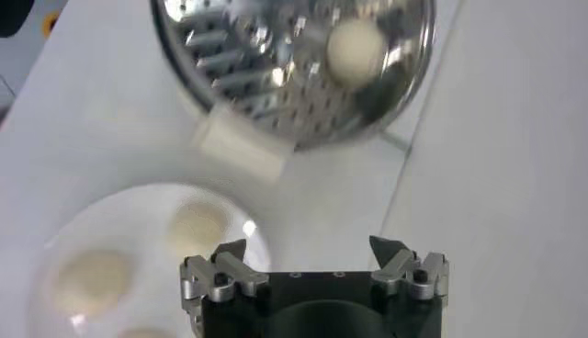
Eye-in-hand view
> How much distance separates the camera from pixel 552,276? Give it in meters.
Depth: 0.361 m.
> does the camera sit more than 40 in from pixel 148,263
No
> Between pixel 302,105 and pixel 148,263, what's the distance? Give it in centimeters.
It's about 30.6 cm.
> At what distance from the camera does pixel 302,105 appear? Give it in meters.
0.355 m.
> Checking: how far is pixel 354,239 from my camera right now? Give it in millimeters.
Somewhere near 563 mm.
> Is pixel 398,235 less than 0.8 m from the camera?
Yes
